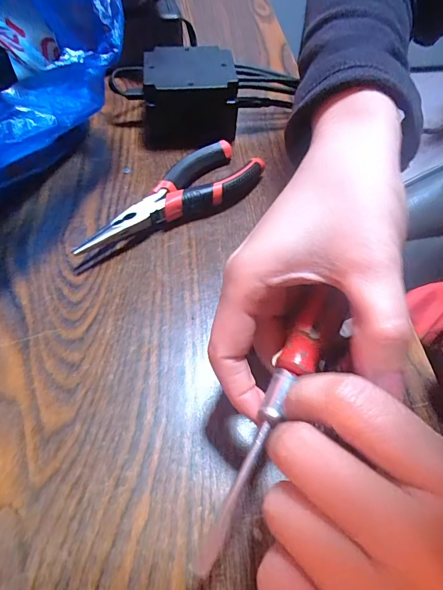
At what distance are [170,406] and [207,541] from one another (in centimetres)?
6.5

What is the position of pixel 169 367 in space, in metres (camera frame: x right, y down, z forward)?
(-0.030, 0.042, 0.217)

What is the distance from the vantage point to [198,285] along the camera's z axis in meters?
0.25

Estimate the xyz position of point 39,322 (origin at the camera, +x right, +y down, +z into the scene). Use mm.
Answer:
(-111, 17, 231)

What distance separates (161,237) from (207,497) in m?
0.17

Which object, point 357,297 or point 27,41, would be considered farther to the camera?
point 27,41

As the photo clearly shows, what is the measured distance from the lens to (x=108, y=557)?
0.16m

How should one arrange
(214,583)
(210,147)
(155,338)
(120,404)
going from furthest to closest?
(210,147) → (155,338) → (120,404) → (214,583)

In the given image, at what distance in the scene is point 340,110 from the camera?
16.1 centimetres

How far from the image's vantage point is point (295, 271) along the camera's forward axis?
14.6 cm

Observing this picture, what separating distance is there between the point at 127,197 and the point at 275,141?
144 mm

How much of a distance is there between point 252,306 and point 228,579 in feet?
0.39

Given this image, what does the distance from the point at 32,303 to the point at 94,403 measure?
0.266 ft

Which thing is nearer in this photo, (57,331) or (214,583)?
(214,583)

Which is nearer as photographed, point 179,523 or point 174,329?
point 179,523

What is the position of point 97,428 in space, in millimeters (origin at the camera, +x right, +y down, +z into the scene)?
(-64, 69, 197)

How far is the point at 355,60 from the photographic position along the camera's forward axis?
0.16m

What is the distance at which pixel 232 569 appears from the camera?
16.4 cm

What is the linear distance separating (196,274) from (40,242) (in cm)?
11.3

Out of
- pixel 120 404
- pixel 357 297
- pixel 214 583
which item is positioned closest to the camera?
pixel 357 297

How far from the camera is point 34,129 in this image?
0.22 metres

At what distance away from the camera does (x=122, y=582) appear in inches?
6.27

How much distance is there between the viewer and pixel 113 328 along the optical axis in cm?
23.0
